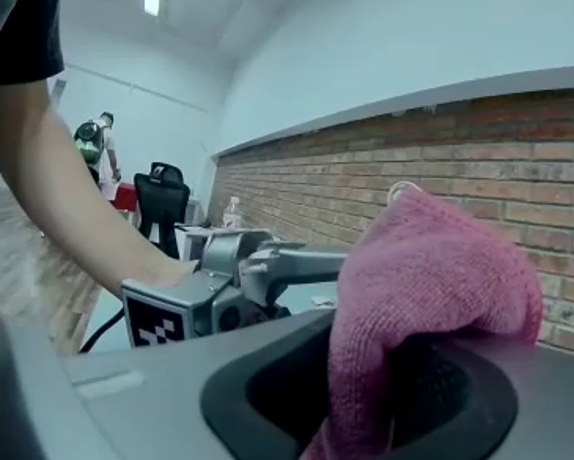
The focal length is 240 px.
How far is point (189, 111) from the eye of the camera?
372.9 cm

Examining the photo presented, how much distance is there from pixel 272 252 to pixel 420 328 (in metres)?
0.144

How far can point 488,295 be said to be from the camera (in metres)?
0.059

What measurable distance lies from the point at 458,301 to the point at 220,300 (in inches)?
5.45

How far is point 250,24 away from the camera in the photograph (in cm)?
271.4

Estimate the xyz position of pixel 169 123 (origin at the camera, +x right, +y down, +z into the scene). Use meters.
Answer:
(-1.983, -1.608, 3.656)

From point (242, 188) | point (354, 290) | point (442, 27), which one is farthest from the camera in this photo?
point (242, 188)

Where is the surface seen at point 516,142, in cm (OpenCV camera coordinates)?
(59.9, -22.4, 40.5)

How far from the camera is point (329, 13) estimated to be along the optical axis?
1.181 metres

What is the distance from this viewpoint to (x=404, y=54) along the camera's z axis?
24.53 inches

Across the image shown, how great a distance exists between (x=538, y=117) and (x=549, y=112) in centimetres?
3.4

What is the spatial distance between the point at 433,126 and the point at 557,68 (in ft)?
1.452

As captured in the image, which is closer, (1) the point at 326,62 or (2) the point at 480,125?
(2) the point at 480,125

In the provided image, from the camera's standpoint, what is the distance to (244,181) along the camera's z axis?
2.445m

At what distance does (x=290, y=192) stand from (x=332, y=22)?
1111 millimetres

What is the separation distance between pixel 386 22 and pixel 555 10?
0.692 metres

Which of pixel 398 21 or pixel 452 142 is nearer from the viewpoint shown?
pixel 452 142

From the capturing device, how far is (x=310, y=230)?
1.259 meters

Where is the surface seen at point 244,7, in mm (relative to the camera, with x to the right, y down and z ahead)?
(-774, -2772, 2390)

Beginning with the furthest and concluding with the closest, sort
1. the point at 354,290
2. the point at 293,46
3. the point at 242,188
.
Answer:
the point at 242,188 → the point at 293,46 → the point at 354,290

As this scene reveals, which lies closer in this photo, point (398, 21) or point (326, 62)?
point (398, 21)

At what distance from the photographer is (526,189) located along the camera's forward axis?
0.390m

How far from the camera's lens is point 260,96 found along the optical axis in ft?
6.592
